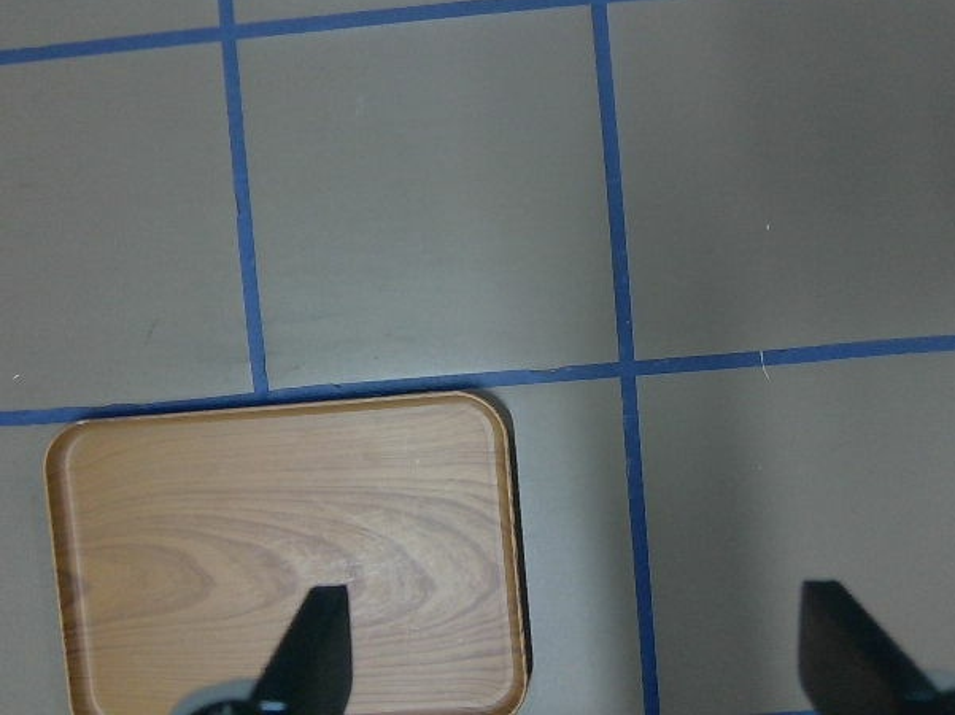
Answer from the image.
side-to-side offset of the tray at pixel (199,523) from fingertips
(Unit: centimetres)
left by 22.4
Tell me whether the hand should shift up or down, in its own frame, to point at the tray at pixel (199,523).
down
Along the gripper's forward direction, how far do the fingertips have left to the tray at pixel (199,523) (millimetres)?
326
